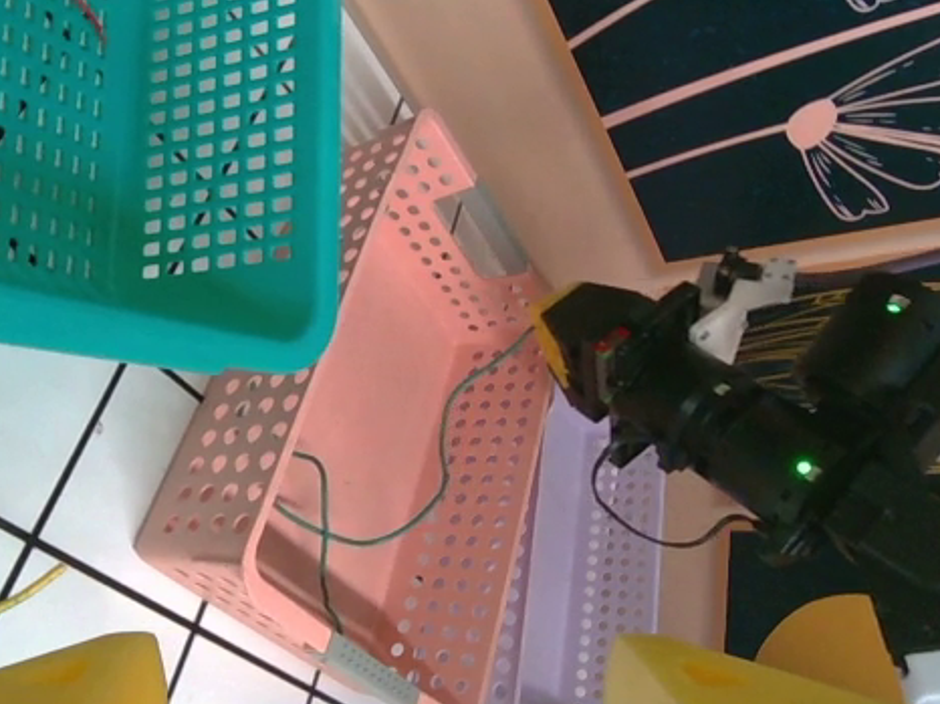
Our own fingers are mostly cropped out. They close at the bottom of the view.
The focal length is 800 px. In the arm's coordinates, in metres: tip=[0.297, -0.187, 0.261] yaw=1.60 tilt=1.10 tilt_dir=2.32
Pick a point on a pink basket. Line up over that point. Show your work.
Pink basket: pixel (420, 598)
Spot straight below the gripper: left of the image
Offset right in the image ≈ 0.358 m
Offset up in the image ≈ -0.034 m
Image right, in the arm's axes = (cos(yaw), sin(yaw)) = (cos(1.60), sin(1.60)) = (-0.029, 1.000)
Image up, in the arm's axes = (-sin(yaw), cos(yaw)) = (-1.000, -0.029)
Move = offset right × image right + offset up × image up = 0.358 × (-0.029, 1.000) + (-0.034) × (-1.000, -0.029) = (0.024, 0.359) m
Goal = tip + move = (0.297, -0.187) + (0.024, 0.359) = (0.321, 0.172) m
Distance to move = √(0.024² + 0.359²) = 0.360 m
Lined up before moving (within 0.02 m)? 0.360 ≥ 0.02, so no
